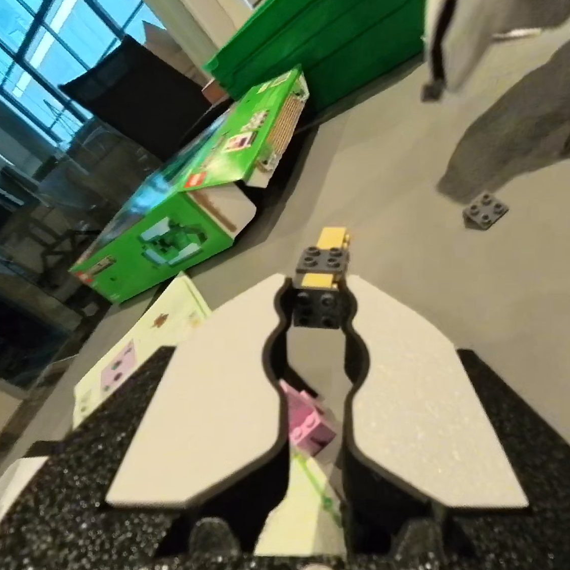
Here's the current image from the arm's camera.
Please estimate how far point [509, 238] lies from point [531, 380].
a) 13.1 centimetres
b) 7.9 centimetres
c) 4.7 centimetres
b) 7.9 centimetres
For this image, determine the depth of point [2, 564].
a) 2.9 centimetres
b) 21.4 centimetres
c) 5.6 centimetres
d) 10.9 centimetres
c) 5.6 centimetres
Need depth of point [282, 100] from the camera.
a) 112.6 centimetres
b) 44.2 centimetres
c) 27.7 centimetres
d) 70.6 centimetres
b) 44.2 centimetres
